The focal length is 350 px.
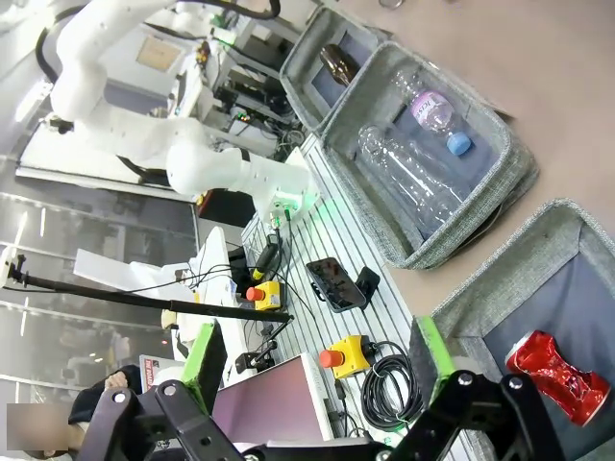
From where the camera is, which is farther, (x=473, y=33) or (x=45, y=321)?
(x=45, y=321)

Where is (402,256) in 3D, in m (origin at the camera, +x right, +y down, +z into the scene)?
(0.123, 0.025, 0.443)

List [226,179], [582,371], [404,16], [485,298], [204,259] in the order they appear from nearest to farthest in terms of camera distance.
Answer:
1. [582,371]
2. [485,298]
3. [404,16]
4. [226,179]
5. [204,259]

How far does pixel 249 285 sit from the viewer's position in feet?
3.61

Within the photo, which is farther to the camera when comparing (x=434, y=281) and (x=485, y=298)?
(x=434, y=281)

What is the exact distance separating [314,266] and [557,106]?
561 mm

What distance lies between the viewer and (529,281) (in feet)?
1.13

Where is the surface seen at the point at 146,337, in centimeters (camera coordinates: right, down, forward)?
(-135.3, 83.7, 264.5)

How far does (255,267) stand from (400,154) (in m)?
0.66

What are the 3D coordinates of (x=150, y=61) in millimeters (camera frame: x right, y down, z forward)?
(-1453, -1626, 2722)

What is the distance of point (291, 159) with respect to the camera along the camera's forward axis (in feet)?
3.55

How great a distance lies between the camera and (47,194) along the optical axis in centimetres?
280.4

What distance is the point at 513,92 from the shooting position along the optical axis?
39.6cm

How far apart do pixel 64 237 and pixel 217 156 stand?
9.390 ft

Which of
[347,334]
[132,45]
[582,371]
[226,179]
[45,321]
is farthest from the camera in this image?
[132,45]

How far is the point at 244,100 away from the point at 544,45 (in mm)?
2212

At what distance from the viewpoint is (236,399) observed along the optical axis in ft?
2.94

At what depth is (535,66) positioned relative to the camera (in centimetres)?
36.6

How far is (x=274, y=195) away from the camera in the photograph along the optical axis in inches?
38.05

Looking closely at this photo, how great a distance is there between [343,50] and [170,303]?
0.66m

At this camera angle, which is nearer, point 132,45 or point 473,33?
point 473,33

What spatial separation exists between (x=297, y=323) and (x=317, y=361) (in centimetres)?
13.6

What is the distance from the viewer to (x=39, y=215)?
8.800 ft
